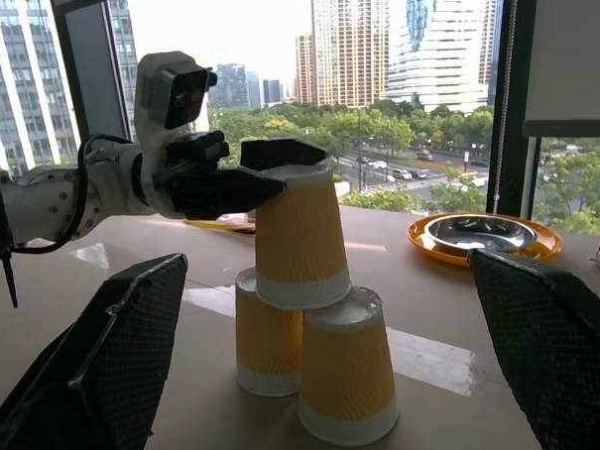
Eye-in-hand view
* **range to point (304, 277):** 25.2 cm
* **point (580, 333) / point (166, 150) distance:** 26.1 cm
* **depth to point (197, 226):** 69.3 cm
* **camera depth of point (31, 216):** 28.1 cm
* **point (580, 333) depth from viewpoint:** 6.5 cm
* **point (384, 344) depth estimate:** 26.2 cm
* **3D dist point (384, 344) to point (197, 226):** 49.8 cm
